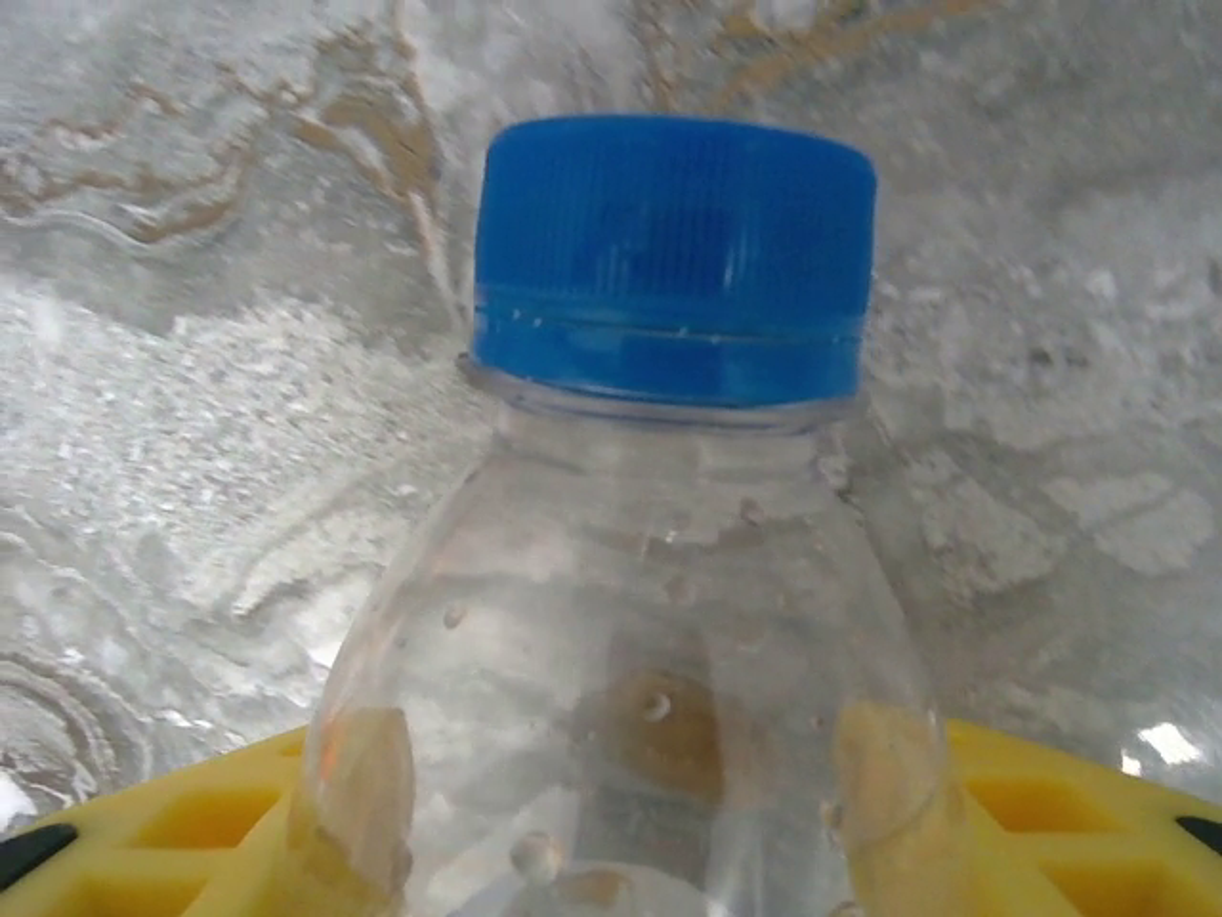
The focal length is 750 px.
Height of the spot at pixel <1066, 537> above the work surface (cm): 0.0
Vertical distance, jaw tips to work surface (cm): 2.1
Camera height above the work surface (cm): 10.1
